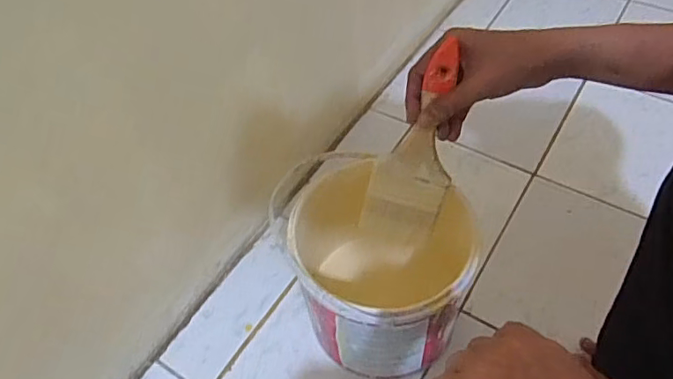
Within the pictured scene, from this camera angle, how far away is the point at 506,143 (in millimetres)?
777

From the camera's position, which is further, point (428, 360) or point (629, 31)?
point (428, 360)

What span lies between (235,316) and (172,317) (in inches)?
3.16

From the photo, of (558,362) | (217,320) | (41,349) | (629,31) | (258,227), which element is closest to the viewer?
(558,362)

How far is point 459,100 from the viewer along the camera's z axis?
0.43 m

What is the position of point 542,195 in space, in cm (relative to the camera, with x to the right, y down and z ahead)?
(28.7, 0.8, 73.2)

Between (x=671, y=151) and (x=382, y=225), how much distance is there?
48.7cm

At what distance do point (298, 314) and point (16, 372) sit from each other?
31.4 cm

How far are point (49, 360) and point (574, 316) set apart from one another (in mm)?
605

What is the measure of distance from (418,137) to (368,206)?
3.62 inches

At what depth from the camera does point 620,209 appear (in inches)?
27.92

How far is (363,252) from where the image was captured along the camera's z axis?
2.144 feet

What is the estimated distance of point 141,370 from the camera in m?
0.63

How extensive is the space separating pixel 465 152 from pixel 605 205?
202 millimetres

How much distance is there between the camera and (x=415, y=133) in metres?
0.47

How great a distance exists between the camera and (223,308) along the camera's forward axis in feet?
2.19

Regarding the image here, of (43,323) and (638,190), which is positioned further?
(638,190)

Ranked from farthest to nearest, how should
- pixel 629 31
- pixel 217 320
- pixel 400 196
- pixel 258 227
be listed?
pixel 258 227 → pixel 217 320 → pixel 400 196 → pixel 629 31

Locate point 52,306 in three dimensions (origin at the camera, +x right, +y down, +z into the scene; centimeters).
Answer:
(-32.6, 13.4, 60.2)

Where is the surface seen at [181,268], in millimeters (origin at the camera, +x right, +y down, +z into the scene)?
(-202, 102, 681)

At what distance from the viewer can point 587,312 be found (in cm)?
62.3

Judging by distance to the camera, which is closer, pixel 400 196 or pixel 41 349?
pixel 400 196

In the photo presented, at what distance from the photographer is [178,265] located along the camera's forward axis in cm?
68.1
